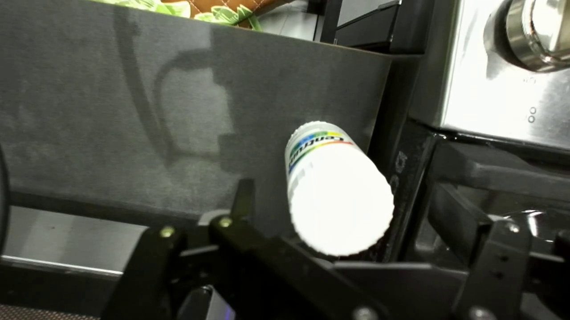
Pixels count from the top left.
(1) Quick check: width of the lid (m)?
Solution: 0.05 m.
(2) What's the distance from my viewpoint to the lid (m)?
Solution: 0.17 m.
